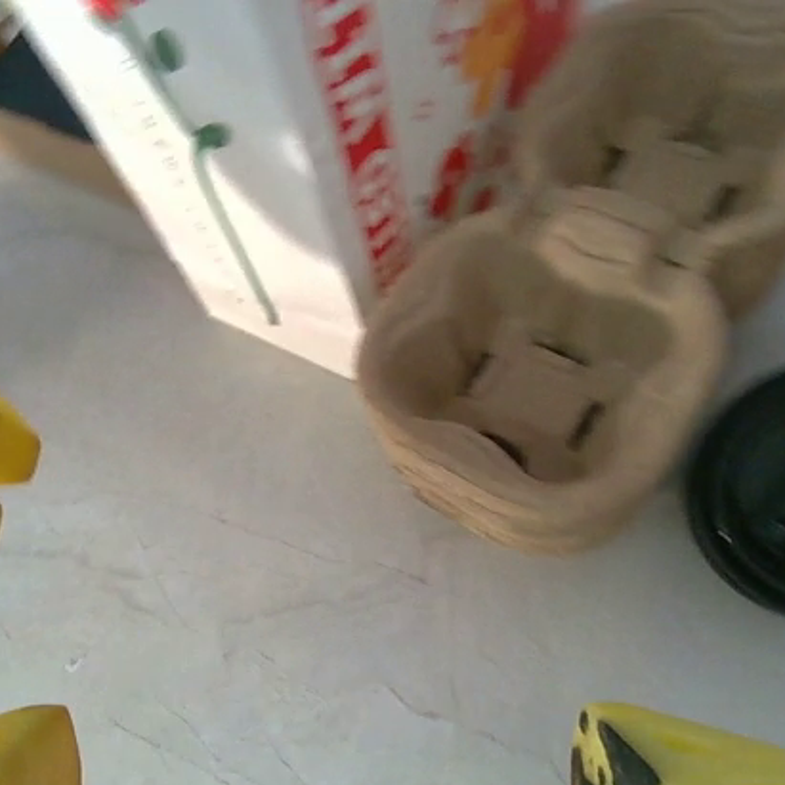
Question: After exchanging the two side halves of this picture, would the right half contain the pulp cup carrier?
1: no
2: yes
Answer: 1

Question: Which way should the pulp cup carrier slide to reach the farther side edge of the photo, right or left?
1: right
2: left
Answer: 2

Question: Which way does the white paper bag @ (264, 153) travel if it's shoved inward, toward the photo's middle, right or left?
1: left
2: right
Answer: 2

